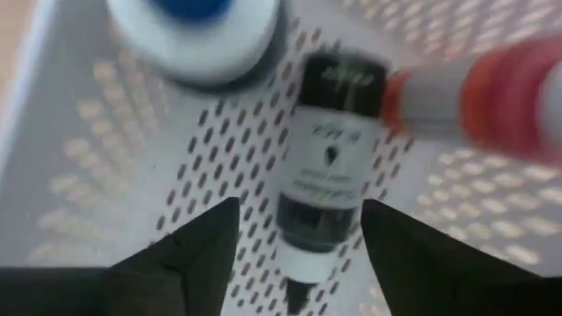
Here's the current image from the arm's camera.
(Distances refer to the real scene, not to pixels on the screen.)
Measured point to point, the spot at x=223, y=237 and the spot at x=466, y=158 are 14.1 cm apart.
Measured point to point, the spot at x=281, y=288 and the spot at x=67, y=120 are 13.9 cm apart.
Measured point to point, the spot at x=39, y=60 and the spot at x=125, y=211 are 8.0 cm apart.
